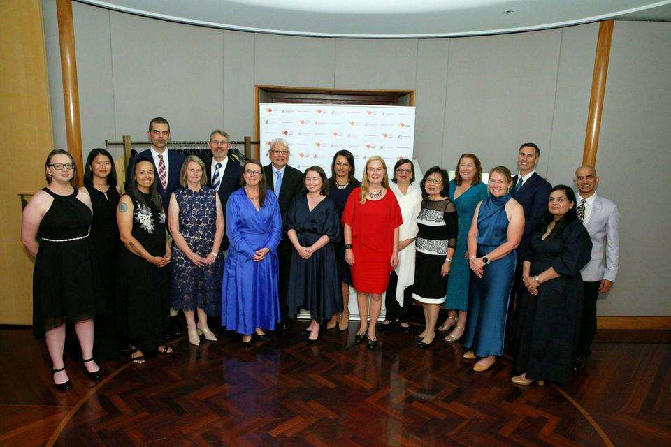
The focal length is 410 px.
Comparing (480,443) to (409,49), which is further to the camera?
(409,49)

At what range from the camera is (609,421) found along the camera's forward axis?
2.79 m

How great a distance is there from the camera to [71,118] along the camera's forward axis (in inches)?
167

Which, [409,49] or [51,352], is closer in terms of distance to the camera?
[51,352]

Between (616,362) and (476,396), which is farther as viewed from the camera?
(616,362)

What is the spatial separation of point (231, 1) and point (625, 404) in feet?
16.3

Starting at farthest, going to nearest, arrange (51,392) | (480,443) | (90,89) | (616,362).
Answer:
1. (90,89)
2. (616,362)
3. (51,392)
4. (480,443)

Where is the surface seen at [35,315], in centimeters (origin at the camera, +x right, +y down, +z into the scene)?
(-213, 65, 290)

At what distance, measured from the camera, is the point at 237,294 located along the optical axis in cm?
352

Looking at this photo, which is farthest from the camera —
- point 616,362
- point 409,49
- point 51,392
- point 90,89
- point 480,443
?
point 409,49

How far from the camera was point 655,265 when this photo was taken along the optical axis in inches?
173

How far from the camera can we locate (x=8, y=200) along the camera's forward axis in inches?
153

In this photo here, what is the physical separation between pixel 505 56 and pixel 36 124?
17.1ft

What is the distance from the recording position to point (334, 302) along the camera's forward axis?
3699 millimetres

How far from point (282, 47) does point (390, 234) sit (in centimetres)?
316

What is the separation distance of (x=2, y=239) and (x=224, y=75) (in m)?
2.99

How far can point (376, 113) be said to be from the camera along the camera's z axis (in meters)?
4.61

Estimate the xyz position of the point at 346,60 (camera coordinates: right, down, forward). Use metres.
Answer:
(0.14, -2.14, 5.37)

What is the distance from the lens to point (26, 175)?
153 inches

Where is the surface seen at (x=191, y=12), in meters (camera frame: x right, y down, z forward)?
(-1.60, -2.35, 4.55)

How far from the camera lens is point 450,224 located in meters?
3.49

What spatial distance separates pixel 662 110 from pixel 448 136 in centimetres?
221

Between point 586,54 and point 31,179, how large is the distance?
585 cm
